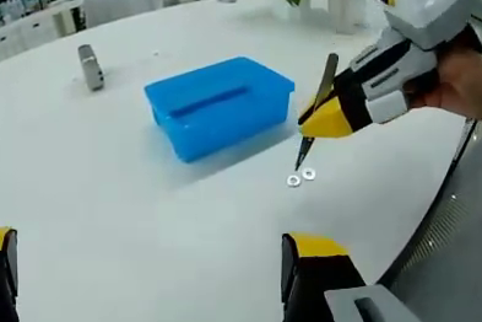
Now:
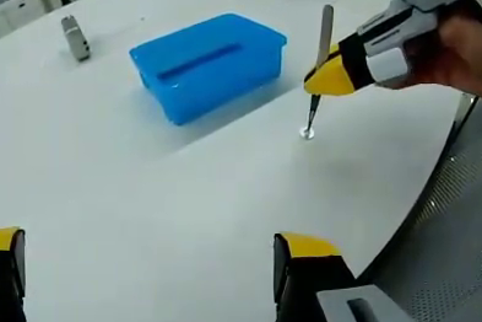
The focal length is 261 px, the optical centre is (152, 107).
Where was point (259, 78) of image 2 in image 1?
[266, 122]
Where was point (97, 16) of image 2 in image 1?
[112, 47]
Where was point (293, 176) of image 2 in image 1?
[292, 217]
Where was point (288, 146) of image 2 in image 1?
[290, 189]
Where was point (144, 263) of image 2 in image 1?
[145, 291]
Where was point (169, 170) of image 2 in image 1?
[175, 205]
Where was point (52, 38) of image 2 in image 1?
[66, 65]
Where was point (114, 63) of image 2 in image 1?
[127, 96]
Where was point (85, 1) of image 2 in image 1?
[100, 30]
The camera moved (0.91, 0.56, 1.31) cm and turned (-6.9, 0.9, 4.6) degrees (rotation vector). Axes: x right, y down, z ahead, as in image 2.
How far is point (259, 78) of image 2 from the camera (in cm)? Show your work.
In image 1: (266, 122)
Lens distortion: too large to triangulate
Depth by eye ≈ 28.9 cm
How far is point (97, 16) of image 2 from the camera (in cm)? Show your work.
In image 1: (112, 47)
Lens distortion: too large to triangulate
Depth by eye ≈ 70.2 cm
